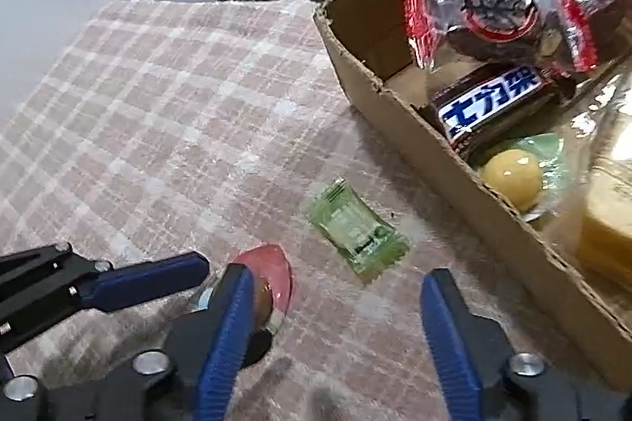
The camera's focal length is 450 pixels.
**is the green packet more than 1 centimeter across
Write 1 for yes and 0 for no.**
1

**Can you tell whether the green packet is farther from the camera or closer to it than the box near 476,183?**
farther

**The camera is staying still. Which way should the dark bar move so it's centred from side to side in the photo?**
left

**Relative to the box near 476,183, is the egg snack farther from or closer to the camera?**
farther

